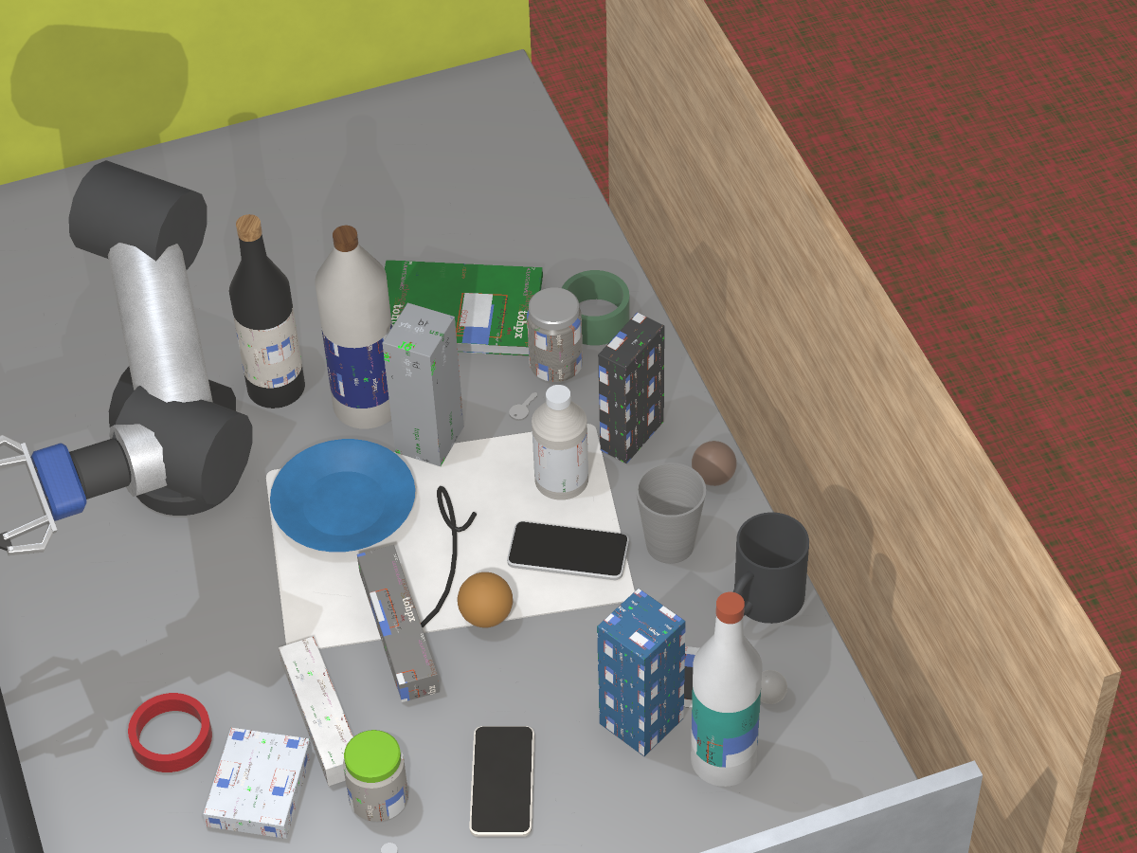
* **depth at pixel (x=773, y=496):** 3.59m.
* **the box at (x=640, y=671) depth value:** 2.76m.
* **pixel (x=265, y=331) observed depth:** 3.13m.
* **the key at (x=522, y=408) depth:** 3.23m.
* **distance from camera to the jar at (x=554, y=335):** 3.19m.
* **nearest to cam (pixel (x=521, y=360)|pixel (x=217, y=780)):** Pixel (x=217, y=780).
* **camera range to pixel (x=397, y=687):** 2.94m.
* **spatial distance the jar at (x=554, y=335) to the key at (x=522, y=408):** 0.11m.
